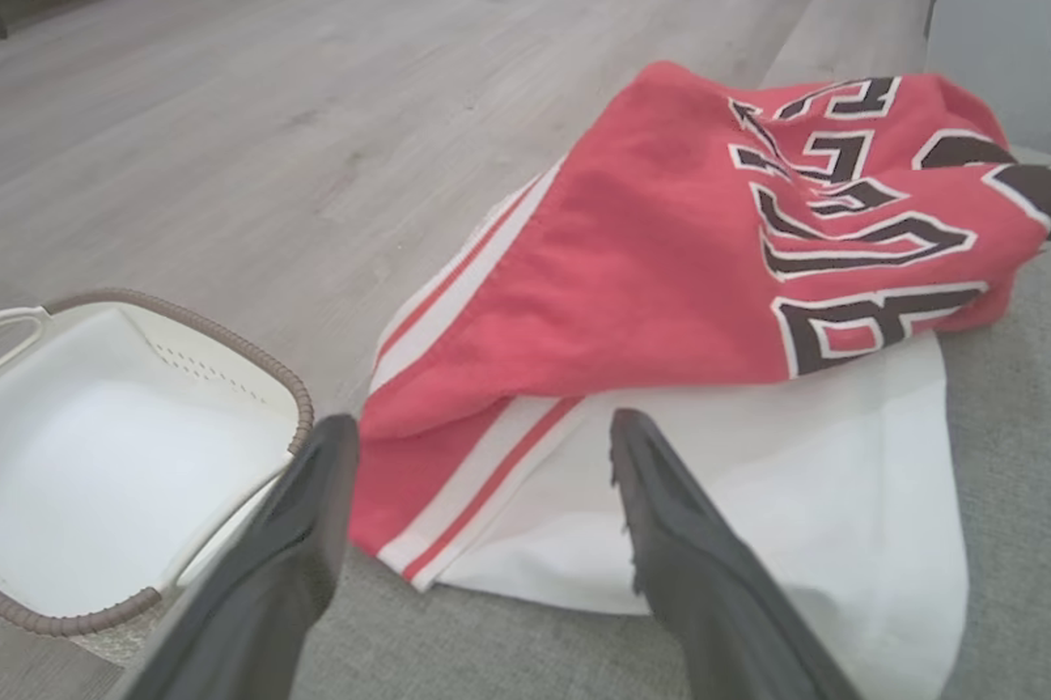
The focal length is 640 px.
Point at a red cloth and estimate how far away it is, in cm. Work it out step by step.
Position in the image: (762, 228)
Edges: (614, 99), (740, 382)
Span in pixels = sqrt((740 - 614)^2 + (382 - 99)^2) = 310 px
Real span ≈ 8.4 cm
Depth = focal length * real span / span in pixels = 640 * 8.4 / 310 = 17.3 cm
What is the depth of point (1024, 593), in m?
0.148
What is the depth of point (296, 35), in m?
1.382
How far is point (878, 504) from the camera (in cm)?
14.4
